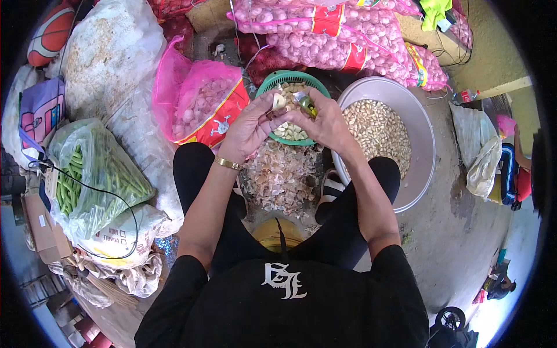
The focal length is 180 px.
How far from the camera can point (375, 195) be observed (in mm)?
292

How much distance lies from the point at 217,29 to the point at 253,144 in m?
0.80

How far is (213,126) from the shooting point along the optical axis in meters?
0.51

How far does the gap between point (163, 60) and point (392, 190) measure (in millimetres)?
735

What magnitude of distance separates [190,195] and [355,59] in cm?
76.8

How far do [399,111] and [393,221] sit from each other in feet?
2.40

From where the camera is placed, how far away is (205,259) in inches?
11.81

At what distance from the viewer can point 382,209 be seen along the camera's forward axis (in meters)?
0.29

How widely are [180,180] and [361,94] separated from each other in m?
0.83

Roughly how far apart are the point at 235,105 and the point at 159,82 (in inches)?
10.24

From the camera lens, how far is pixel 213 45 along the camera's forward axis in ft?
2.46

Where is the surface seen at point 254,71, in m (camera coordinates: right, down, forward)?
(-0.079, -0.462, 0.710)

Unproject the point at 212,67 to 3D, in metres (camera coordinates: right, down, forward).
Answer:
(-0.195, -0.353, 0.489)

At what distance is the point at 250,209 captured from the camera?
0.81m

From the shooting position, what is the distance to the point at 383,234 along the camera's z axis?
30.1 centimetres

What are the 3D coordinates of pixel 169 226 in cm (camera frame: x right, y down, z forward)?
(-40.9, 20.7, 61.1)

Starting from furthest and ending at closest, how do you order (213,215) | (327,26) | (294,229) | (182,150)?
(294,229), (327,26), (182,150), (213,215)

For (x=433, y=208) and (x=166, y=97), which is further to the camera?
(x=433, y=208)

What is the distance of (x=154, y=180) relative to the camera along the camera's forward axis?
1.592ft

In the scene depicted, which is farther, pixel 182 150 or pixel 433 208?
pixel 433 208

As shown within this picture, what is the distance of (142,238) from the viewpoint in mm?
403

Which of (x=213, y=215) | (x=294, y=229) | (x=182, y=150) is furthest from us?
(x=294, y=229)

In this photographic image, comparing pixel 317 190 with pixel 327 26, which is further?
pixel 317 190
